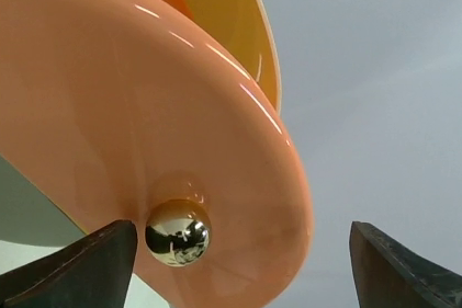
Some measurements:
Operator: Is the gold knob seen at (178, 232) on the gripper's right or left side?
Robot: left
